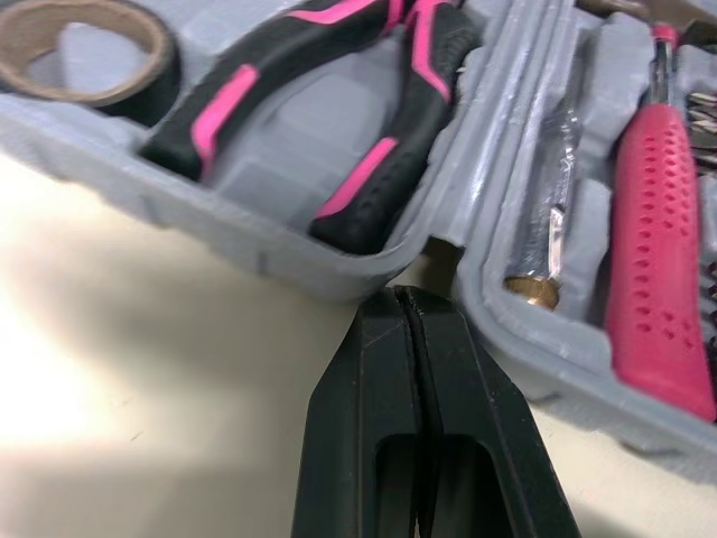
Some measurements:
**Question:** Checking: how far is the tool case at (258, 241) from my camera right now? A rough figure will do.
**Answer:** 8 centimeters.

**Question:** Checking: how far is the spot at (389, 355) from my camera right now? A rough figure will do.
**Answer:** 7 centimeters.

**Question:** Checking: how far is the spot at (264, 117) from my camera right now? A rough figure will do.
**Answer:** 11 centimeters.

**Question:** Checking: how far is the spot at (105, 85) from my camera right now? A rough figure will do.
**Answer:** 9 centimeters.

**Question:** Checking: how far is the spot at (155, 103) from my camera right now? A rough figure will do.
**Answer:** 10 centimeters.

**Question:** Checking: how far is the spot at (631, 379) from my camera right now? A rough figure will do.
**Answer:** 8 centimeters.

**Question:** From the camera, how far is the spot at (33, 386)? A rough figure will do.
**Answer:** 8 centimeters.

